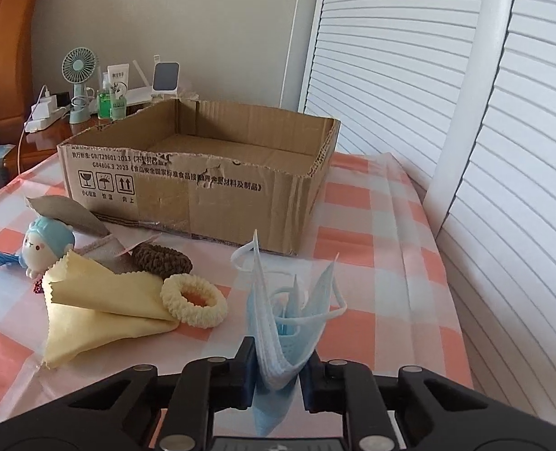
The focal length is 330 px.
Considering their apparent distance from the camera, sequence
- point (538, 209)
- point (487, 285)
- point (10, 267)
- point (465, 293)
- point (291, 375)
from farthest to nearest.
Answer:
1. point (465, 293)
2. point (487, 285)
3. point (538, 209)
4. point (10, 267)
5. point (291, 375)

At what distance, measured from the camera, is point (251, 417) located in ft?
0.548

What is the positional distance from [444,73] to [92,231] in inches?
20.05

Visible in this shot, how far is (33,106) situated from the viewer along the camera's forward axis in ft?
2.293

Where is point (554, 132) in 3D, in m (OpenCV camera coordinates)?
(0.265, -0.101, 0.238)

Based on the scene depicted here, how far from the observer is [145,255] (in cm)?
22.9

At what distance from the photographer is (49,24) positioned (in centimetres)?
75.0

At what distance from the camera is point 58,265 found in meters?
0.214

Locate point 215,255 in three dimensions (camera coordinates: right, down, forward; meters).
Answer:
(-0.054, 0.025, 0.290)

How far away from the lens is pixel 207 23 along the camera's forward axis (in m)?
0.911

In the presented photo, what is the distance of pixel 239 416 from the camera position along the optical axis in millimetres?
167

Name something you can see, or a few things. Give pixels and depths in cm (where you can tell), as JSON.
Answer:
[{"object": "blue plush toy", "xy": [47, 243], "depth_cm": 22.4}, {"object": "cream scrunchie", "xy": [193, 300], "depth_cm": 22.7}, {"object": "blue face mask", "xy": [290, 315]}, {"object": "brown scrunchie", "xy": [163, 259], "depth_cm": 23.1}, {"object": "yellow cloth", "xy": [104, 306], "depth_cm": 18.8}]

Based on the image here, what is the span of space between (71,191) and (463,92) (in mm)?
466

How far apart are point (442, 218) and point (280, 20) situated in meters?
0.873

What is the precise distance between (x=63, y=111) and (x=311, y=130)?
77.2 centimetres

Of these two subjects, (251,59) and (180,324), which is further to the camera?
(251,59)

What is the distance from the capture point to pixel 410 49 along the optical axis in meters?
0.511

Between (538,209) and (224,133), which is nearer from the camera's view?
(538,209)
